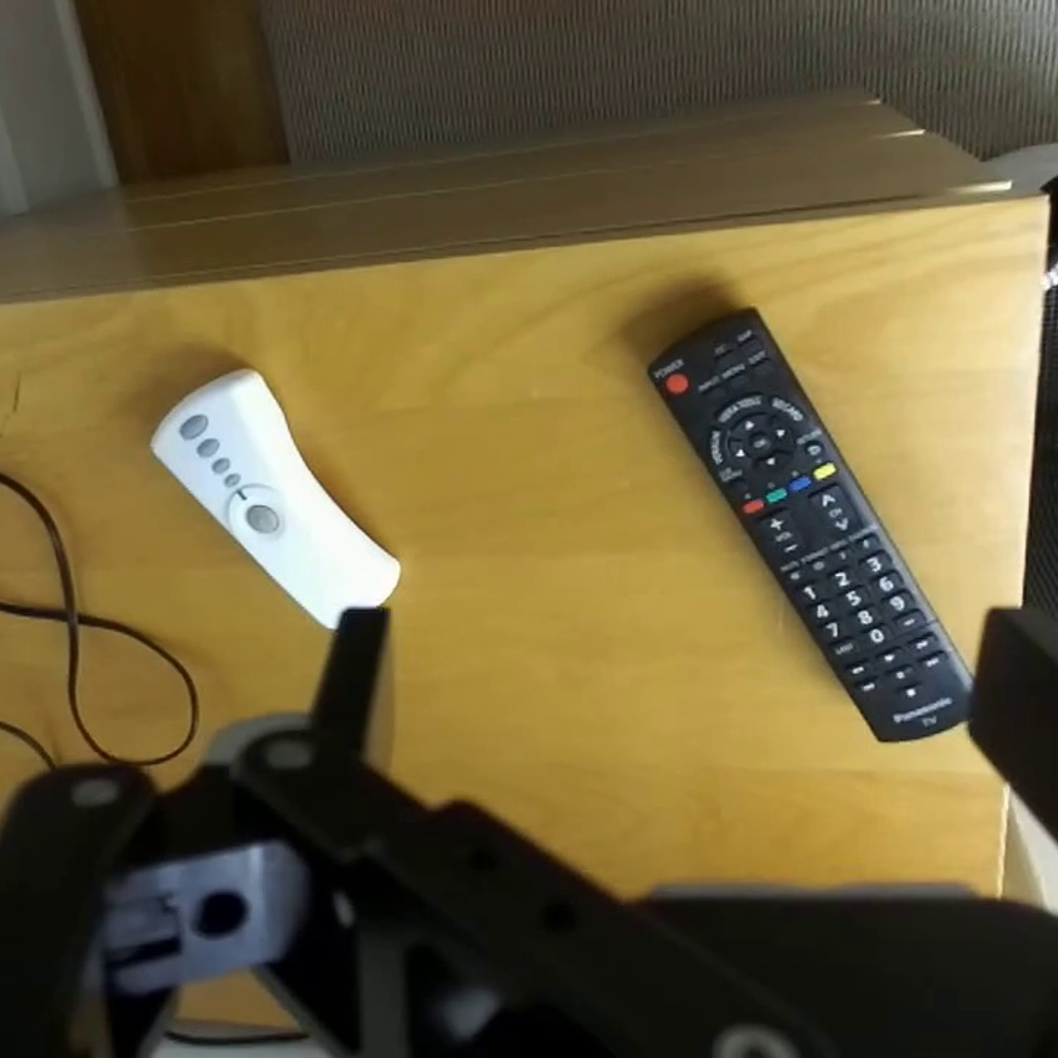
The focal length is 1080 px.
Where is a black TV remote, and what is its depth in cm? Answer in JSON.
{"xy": [722, 376], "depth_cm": 43.6}
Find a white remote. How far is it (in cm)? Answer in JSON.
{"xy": [225, 450], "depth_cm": 48.9}
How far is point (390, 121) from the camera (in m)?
1.20
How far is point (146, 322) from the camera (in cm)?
50.5
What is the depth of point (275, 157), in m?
1.25
